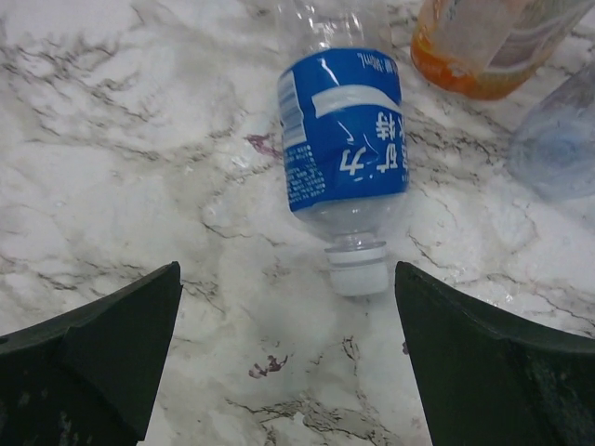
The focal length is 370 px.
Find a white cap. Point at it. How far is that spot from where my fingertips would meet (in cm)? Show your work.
Where the fingertips would meet: at (286, 273), depth ≈ 14.9 cm
White cap: at (358, 271), depth ≈ 18.2 cm
Ahead = object depth - fingertip depth = 18.2 - 14.9 = 3.3 cm
Right of the fingertips ≈ 3.5 cm
Down from the fingertips ≈ 0.4 cm
Straight-line distance = √(ahead² + right² + down²) = √(3.3² + 3.5² + 0.4²) = 4.8 cm
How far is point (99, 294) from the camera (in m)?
0.234
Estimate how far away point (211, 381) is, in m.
0.219
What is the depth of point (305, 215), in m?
0.192
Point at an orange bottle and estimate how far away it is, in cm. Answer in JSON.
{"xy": [476, 48], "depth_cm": 16.0}
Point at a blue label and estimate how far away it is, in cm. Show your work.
Position in the image: (339, 95)
Edge pixels: (335, 49), (349, 198)
Size in the image = √((349 - 335)² + (198 - 49)²) = 150 px
Real size ≈ 6.7 cm
Distance from the camera = focal length × real size / size in the image = 370 × 6.7 / 150 = 16.5 cm
